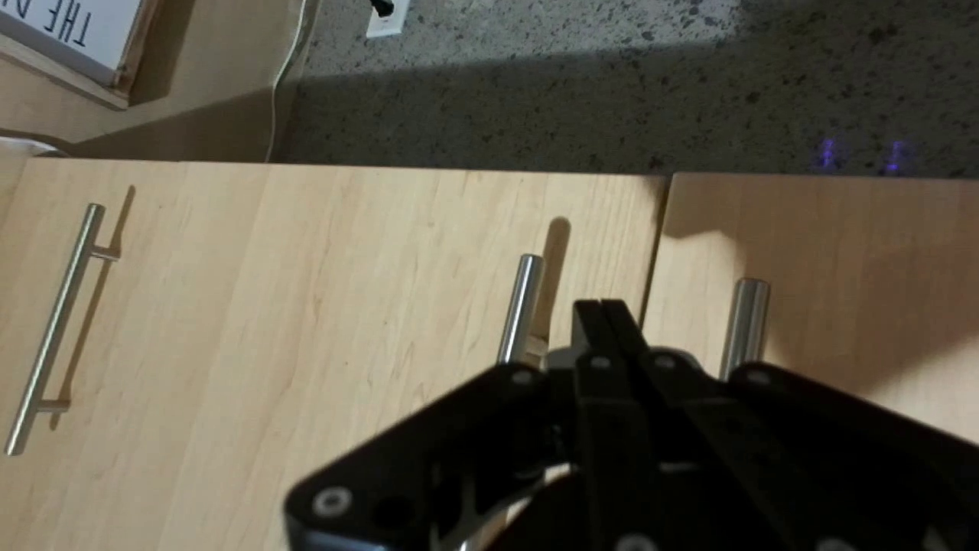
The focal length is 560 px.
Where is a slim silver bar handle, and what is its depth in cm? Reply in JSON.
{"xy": [749, 304], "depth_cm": 20.1}
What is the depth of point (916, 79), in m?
0.492
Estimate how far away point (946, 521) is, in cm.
9.2
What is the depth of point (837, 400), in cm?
11.2
